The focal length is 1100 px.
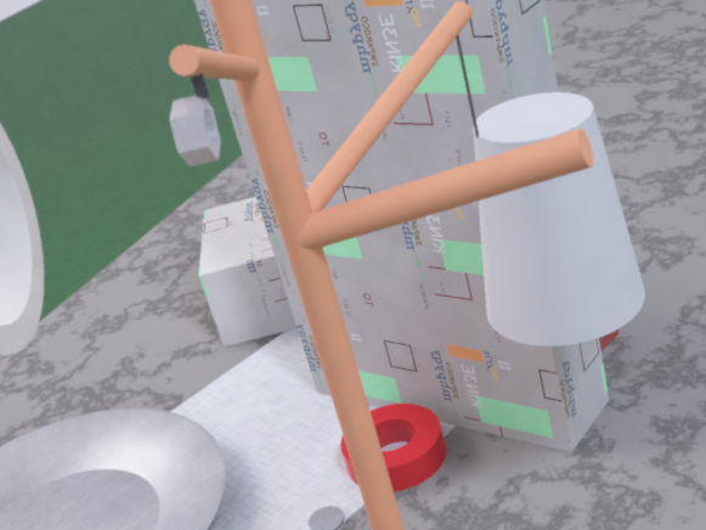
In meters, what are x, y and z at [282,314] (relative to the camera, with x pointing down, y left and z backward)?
(0.039, 0.056, -0.878)

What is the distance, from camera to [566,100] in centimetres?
51.2

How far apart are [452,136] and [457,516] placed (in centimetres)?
22.4

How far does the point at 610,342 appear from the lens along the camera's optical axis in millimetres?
767

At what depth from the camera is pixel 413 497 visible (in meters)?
0.676

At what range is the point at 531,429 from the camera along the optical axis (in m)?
0.685

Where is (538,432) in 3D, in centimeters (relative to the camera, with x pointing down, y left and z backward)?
(10.3, -11.5, -68.2)

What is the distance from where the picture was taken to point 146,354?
91.0cm

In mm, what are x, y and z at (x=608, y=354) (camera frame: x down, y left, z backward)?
(61, -175, -756)

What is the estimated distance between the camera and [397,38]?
587mm

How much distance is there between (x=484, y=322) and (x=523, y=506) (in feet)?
0.359

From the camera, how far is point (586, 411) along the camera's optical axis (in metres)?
0.685

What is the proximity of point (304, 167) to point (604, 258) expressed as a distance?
0.235 m

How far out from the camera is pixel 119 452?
2.551ft

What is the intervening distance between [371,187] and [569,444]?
0.197 metres

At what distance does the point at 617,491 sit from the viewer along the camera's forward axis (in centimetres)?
63.8
